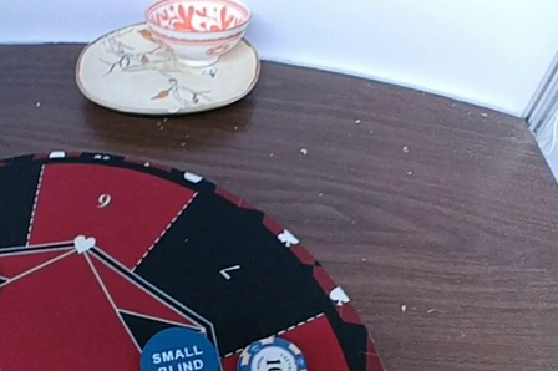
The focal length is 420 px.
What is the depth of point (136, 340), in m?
0.258
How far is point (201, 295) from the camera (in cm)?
28.4
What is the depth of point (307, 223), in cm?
33.4
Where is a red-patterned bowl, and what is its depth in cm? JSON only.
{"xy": [198, 40], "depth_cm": 38.8}
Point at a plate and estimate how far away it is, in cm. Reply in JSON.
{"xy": [126, 71], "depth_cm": 43.3}
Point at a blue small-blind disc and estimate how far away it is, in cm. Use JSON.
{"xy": [178, 360], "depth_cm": 24.9}
